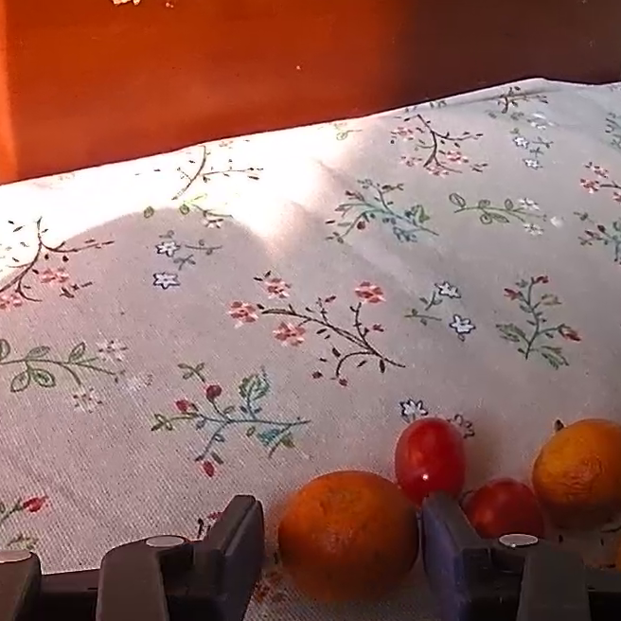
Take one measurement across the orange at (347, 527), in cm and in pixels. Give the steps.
True span ≈ 3.0 cm
Endpoints: (344, 470), (351, 600)
Apparent span = √((351 - 344)² + (600 - 470)²) = 130 px
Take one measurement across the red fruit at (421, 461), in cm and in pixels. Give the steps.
True span ≈ 1.9 cm
Endpoints: (395, 461), (465, 461)
Apparent span = 465 - 395 = 70 px
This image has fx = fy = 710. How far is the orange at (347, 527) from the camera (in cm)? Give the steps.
Depth = focal length · true span / apparent span = 710 · 3.0 / 130 = 16.4 cm
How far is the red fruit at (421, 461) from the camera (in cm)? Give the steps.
Depth = focal length · true span / apparent span = 710 · 1.9 / 70 = 19.3 cm
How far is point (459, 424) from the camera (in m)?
0.211
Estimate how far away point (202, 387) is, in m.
0.206
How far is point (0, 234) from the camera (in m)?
0.248
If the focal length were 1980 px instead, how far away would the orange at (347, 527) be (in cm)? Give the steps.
Depth = focal length · true span / apparent span = 1980 · 3.0 / 130 = 45.7 cm
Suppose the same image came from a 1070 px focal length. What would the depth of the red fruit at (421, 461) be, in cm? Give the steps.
Depth = focal length · true span / apparent span = 1070 · 1.9 / 70 = 29.0 cm
